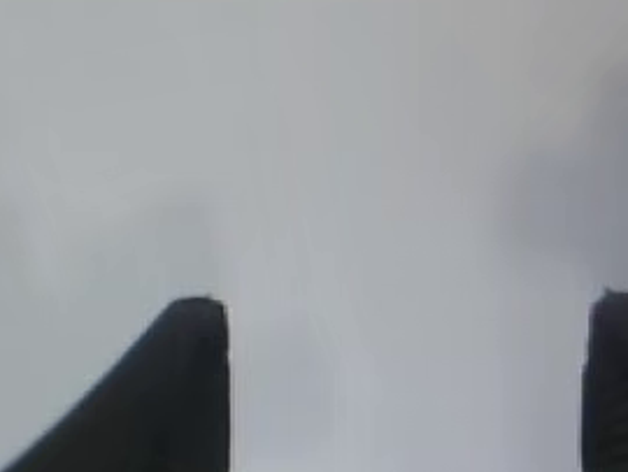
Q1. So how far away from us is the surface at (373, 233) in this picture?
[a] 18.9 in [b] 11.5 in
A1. b

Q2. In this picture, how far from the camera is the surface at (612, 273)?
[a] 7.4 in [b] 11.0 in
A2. b

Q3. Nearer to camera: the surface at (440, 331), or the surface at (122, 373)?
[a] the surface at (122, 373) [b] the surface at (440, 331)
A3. a

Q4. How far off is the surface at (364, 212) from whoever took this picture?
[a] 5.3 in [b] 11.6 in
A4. b

